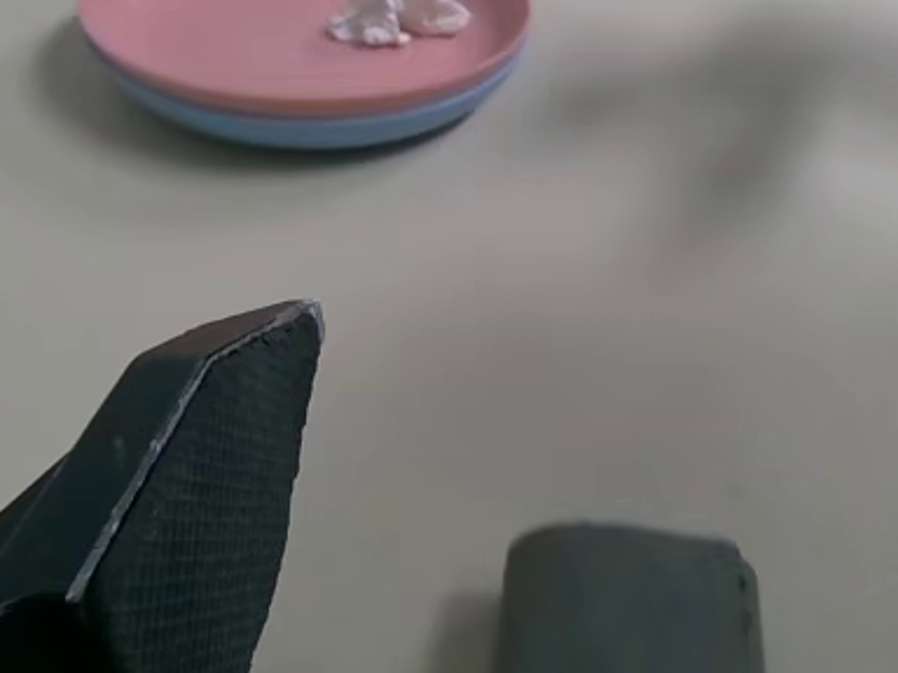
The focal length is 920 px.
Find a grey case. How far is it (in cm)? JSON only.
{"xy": [625, 657], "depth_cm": 18.5}
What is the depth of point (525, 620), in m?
0.194
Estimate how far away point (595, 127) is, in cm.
39.9
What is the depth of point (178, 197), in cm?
32.8
